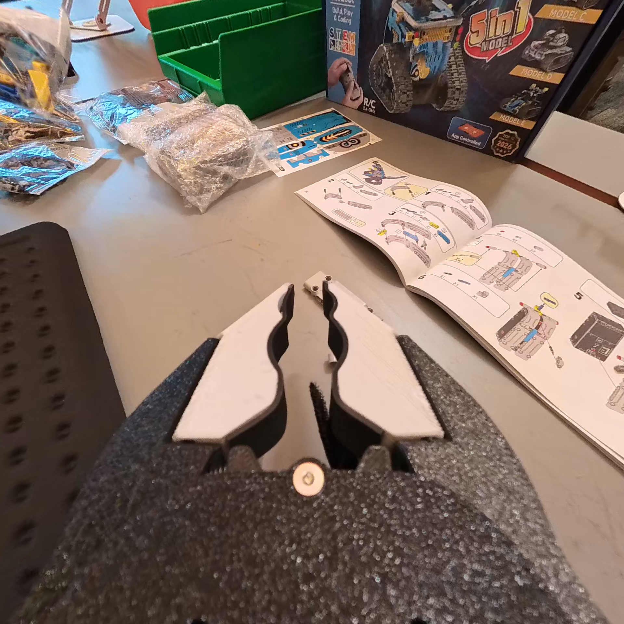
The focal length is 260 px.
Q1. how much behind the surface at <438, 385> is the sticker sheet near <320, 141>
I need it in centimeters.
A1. about 30.4 cm

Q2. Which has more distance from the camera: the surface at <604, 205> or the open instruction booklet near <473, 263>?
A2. the surface at <604, 205>

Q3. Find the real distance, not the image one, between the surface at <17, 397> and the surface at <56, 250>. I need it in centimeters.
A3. about 14.7 cm

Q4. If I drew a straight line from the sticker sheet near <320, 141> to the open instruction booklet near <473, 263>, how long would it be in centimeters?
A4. about 28.4 cm

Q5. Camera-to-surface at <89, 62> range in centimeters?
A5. about 59.3 cm

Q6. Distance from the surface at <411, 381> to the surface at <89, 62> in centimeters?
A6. about 94.6 cm

